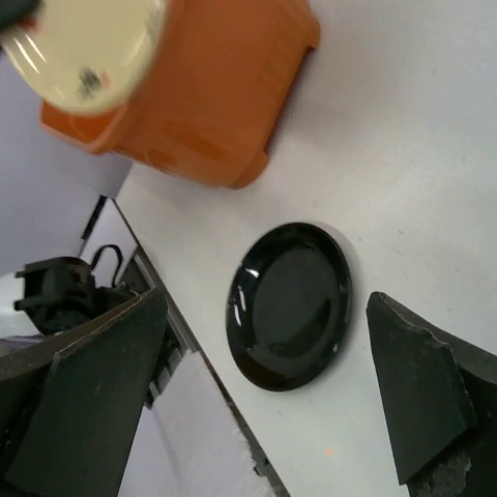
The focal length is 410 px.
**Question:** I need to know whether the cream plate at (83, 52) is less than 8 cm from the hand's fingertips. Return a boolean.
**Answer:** False

